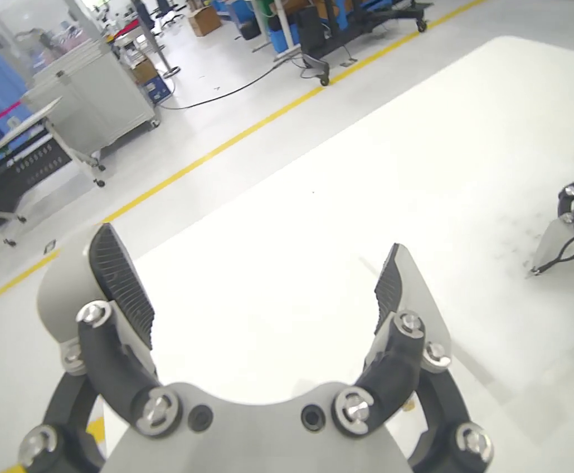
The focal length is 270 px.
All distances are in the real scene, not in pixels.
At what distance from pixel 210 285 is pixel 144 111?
302.5 cm

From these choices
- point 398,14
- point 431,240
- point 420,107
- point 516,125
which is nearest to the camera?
point 431,240

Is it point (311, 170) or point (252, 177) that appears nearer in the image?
point (311, 170)

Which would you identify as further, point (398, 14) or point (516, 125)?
point (398, 14)

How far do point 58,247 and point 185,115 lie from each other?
1.720 m

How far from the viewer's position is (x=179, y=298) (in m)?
0.399

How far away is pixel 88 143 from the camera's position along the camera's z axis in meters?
2.574

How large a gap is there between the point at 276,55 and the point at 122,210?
2.311 meters

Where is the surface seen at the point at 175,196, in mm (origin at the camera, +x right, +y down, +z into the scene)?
(-804, -289, 1866)

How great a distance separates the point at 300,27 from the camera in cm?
201.7

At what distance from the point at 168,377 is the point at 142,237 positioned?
5.264 feet

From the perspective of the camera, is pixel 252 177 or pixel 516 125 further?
pixel 252 177

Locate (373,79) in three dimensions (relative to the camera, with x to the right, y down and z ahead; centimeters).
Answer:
(63.0, -114.3, 195.1)

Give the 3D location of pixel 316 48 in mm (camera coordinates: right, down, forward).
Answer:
(243, -1549, 2161)

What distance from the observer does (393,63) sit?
1.996 m

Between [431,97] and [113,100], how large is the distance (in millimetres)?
3016

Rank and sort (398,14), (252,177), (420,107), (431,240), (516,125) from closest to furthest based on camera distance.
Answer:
(431,240), (516,125), (420,107), (252,177), (398,14)

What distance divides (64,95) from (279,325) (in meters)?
3.165

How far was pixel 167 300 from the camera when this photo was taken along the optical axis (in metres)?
0.402

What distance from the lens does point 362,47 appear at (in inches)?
90.79

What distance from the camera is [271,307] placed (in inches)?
13.92

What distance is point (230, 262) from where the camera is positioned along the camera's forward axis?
1.362 feet

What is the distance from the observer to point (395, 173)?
428 mm
